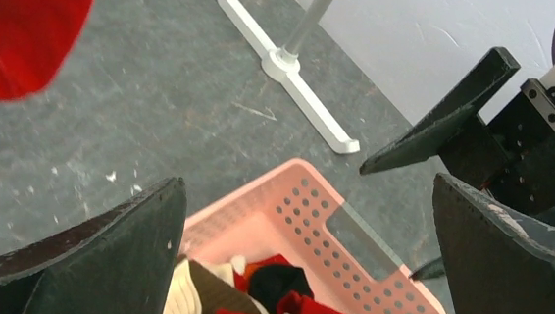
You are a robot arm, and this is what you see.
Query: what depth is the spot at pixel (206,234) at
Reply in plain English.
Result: 14.4 inches, roughly.
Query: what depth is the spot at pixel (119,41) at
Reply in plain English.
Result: 20.8 inches, roughly.
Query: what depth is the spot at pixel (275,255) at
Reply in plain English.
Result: 16.8 inches, roughly.
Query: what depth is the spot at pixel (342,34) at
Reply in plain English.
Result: 36.3 inches, roughly.
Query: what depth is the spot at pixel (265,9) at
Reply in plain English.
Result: 32.1 inches, roughly.
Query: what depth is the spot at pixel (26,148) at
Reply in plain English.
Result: 14.9 inches, roughly.
